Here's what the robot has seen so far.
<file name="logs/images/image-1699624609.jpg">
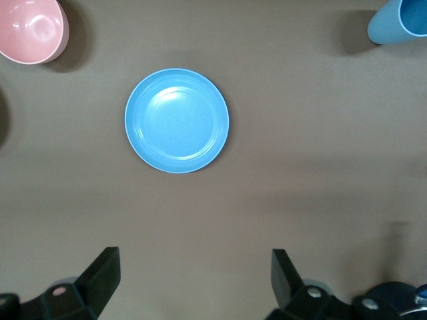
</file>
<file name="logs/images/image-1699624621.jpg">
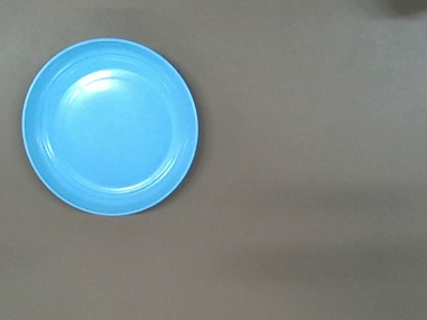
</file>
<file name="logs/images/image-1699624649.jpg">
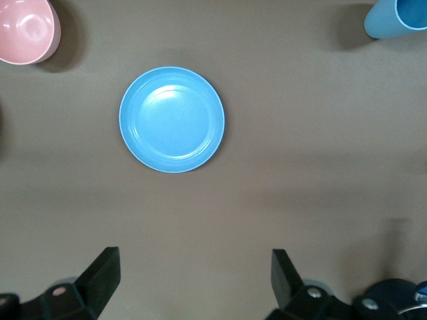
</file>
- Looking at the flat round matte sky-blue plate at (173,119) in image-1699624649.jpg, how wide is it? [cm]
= 20.1
